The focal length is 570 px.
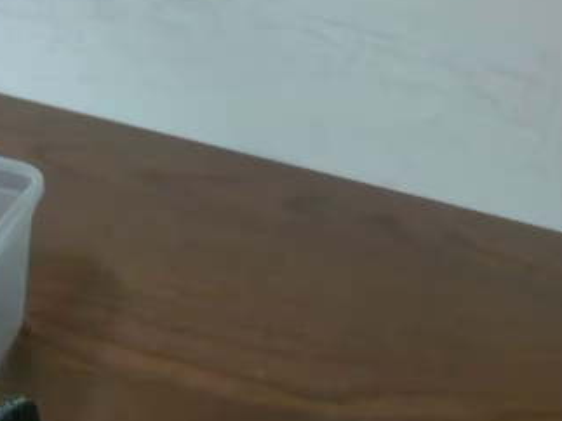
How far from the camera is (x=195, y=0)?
1.773ft

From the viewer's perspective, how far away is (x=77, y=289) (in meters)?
0.371

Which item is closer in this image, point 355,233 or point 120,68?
point 355,233

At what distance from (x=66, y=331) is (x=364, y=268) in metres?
0.235

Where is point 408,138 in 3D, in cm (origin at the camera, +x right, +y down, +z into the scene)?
(13.1, -7.4, 58.2)

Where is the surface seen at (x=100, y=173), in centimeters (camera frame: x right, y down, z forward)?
(-15.9, -3.2, 50.7)

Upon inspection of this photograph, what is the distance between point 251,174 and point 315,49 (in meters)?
0.135

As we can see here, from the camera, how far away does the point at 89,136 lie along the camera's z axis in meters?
0.568

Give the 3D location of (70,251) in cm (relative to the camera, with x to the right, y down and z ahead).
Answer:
(-14.9, 2.9, 40.4)

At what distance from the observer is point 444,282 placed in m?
0.472

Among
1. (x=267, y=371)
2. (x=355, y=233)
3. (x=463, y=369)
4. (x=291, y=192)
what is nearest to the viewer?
(x=267, y=371)

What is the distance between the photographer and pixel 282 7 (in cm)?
53.6

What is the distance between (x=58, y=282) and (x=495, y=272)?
14.39 inches

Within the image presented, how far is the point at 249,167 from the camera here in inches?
22.93

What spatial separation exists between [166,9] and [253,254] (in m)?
0.259

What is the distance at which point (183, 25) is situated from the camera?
55.2 centimetres

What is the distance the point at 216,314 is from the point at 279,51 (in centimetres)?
28.6

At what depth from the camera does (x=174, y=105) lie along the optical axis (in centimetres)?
59.0

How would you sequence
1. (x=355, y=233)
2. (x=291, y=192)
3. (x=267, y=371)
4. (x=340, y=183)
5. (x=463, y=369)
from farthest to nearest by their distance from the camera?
1. (x=340, y=183)
2. (x=291, y=192)
3. (x=355, y=233)
4. (x=463, y=369)
5. (x=267, y=371)

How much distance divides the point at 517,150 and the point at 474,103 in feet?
0.231

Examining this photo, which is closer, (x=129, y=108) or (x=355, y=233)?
(x=355, y=233)

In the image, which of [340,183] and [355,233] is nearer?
[355,233]

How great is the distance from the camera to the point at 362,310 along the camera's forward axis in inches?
16.29
